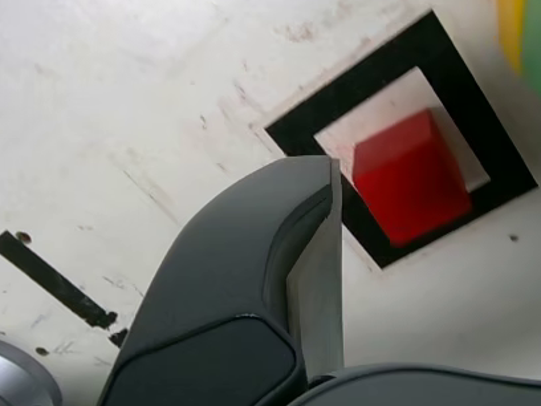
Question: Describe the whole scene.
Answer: A dark grey gripper reaches over a scuffed white surface, next to a red block resting on a black square outline. A strip of black lies at the left, a silvery rounded object is partly visible in the lower left corner, and something yellow and green shows at the upper right edge.

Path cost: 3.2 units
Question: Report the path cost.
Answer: The path cost is 3.2 units.

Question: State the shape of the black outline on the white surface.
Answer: The black outline is a square.

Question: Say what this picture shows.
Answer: The picture shows a dark grey robot gripper beside a red block on a white surface with black markings.

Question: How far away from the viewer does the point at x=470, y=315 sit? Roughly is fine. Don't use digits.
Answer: Thirty centimetres.

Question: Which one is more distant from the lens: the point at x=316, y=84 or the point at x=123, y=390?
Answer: The point at x=316, y=84.

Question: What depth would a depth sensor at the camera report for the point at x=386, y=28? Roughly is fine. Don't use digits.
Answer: Twenty-three centimetres.

